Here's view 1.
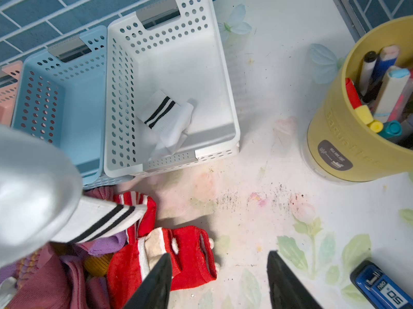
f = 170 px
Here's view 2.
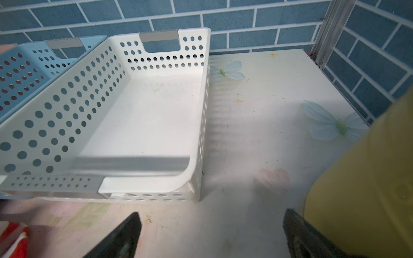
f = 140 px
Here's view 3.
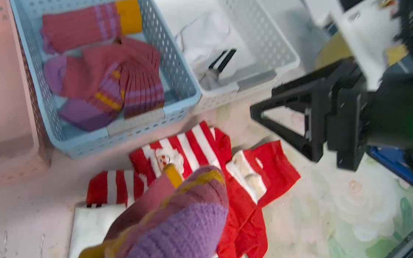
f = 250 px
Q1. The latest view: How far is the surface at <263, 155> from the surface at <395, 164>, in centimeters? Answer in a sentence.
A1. Between the surface at <263, 155> and the surface at <395, 164>, the distance is 28 cm.

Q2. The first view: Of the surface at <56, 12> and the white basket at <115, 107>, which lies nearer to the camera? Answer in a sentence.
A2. Of the surface at <56, 12> and the white basket at <115, 107>, the one in front from the camera's view is the white basket at <115, 107>.

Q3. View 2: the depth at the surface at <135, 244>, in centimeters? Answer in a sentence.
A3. Seen from the camera, the surface at <135, 244> lies at a depth of 9 cm.

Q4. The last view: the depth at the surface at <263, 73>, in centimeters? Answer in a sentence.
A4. The distance between the lens and the surface at <263, 73> is 42 cm.

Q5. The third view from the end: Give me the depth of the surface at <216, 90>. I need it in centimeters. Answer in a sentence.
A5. Looking through the camera, the surface at <216, 90> is about 36 cm away.

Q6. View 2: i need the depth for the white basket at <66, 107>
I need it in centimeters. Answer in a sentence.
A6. From where the picture was taken, the white basket at <66, 107> is about 21 cm away.

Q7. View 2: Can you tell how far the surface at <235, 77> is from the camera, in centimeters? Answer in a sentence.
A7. From where the picture was taken, the surface at <235, 77> is about 33 cm away.

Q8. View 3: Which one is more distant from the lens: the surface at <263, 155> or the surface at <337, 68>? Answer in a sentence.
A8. From the camera's viewpoint, the farther of the surface at <263, 155> and the surface at <337, 68> is the surface at <263, 155>.

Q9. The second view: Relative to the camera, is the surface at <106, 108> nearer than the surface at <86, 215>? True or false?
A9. False

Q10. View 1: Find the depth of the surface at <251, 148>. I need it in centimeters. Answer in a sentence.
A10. The estimated depth of the surface at <251, 148> from the camera is 31 cm.

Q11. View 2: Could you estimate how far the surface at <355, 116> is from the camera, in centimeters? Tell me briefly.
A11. The depth at the surface at <355, 116> is 23 cm.

